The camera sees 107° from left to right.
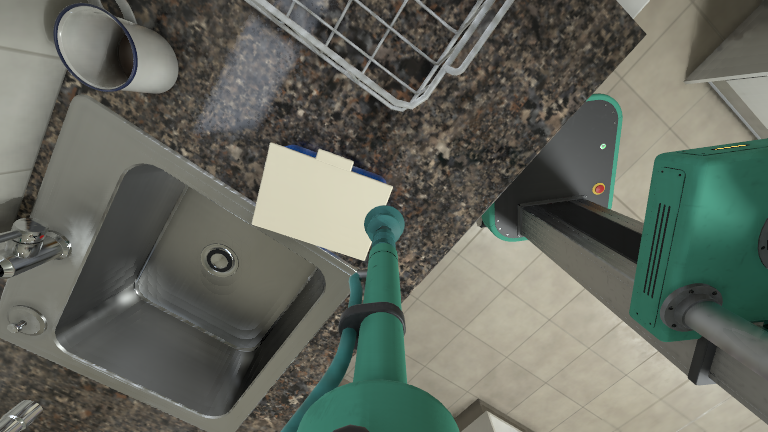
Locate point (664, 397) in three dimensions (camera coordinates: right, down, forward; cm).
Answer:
(181.8, 117.6, 184.3)

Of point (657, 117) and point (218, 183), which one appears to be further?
point (657, 117)

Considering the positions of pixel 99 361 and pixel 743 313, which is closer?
pixel 743 313

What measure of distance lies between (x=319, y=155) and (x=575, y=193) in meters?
1.128

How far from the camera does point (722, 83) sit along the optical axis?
1193 millimetres

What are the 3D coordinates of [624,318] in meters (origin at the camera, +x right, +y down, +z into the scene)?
(0.563, 0.240, 0.665)

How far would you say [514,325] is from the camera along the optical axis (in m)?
1.656

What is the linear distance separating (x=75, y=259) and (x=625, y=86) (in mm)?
1867

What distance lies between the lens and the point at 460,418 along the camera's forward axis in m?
1.867

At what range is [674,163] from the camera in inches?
16.85

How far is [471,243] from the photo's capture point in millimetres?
1484

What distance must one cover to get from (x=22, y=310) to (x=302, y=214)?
0.587 metres

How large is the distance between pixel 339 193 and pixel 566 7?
390mm

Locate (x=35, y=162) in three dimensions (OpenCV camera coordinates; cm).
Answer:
(-54.3, -8.3, 44.3)

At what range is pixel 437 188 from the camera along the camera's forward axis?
45.6 centimetres

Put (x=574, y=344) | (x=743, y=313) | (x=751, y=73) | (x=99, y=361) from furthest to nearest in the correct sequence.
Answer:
(x=574, y=344), (x=751, y=73), (x=99, y=361), (x=743, y=313)

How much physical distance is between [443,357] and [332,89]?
5.722ft

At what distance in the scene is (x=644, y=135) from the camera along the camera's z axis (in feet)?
4.282

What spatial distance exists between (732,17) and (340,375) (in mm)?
1974

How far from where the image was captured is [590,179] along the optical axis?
110.9cm

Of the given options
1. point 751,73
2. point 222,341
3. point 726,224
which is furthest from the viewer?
point 751,73

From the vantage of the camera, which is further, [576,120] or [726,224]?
[576,120]

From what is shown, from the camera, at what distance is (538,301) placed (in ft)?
5.255
